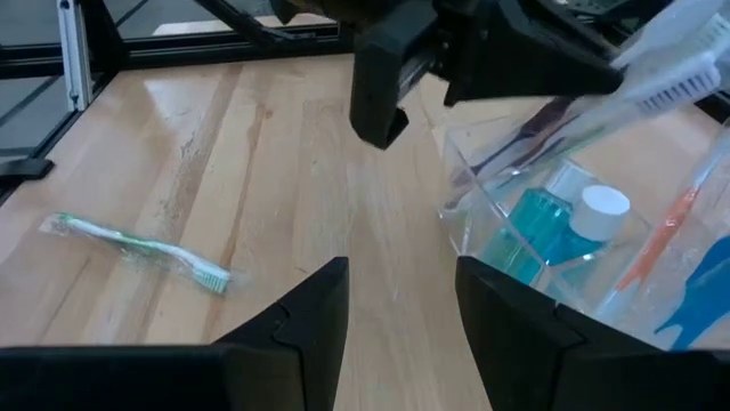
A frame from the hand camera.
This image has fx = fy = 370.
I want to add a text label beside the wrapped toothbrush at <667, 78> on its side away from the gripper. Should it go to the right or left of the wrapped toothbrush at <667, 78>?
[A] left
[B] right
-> [B]
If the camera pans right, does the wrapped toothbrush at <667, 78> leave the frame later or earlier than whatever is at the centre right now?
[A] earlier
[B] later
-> [B]
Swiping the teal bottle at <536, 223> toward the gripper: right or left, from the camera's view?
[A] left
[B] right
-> [A]
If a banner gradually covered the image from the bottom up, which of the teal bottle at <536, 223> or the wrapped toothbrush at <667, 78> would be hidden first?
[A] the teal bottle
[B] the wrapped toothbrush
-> [A]
